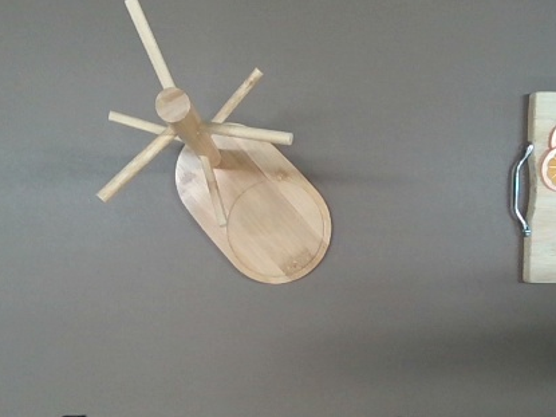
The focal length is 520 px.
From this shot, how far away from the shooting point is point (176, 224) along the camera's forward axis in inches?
25.55

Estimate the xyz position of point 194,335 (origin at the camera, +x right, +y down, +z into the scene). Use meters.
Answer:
(-0.105, 0.161, 0.645)

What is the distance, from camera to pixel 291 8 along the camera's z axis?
663 mm

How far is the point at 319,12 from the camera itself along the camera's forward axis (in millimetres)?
664

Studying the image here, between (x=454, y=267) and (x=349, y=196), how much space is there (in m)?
0.163

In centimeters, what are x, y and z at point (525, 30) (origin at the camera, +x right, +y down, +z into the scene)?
(31.2, -22.3, 67.2)

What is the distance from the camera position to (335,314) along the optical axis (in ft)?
2.138

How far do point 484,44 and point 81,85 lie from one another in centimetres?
50.5

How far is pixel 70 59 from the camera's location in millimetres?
652

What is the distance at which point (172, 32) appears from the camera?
657mm

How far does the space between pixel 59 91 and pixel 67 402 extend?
390 millimetres

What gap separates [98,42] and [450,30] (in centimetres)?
43.8

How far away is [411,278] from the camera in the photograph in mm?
657

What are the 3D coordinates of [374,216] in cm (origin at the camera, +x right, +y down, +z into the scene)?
(12.1, 1.1, 65.8)

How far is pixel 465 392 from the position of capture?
0.654m

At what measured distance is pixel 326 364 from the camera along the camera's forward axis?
2.131ft

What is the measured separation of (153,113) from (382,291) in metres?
0.363

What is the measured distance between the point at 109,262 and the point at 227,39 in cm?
31.2
